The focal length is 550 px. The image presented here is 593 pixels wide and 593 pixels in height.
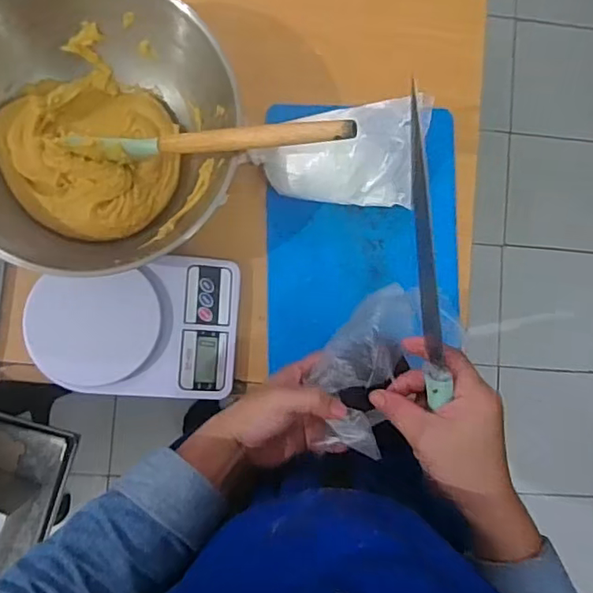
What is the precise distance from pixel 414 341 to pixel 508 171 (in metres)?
1.11

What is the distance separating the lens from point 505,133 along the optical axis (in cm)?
135.4

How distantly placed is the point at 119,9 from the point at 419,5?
32.0 centimetres

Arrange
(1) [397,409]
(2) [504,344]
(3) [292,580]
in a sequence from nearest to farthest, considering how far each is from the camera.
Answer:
(3) [292,580] < (1) [397,409] < (2) [504,344]

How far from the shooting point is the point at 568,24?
55.89 inches

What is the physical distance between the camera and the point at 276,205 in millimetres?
581

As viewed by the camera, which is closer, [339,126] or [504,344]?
[339,126]

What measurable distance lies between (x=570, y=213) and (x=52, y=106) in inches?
52.87

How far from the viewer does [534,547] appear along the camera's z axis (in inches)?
14.09

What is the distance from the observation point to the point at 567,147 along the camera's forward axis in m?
1.45

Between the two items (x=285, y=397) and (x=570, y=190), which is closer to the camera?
(x=285, y=397)

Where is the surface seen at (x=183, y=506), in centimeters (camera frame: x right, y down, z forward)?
(-7.8, 14.5, 38.2)

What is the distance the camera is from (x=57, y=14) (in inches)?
20.13

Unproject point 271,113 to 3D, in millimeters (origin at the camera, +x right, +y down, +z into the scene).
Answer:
(-26, -194, 588)

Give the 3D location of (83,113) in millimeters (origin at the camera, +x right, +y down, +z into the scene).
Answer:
(-207, -178, 535)

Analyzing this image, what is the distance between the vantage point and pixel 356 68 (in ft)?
1.96

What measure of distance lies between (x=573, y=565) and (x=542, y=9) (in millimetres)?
1442

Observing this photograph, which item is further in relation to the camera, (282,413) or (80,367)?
(80,367)

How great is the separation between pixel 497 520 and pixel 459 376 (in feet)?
0.31

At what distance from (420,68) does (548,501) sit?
134.9 centimetres

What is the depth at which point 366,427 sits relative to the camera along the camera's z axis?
0.42 m

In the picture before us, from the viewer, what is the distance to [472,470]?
365mm

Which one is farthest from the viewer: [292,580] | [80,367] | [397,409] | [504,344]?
[504,344]
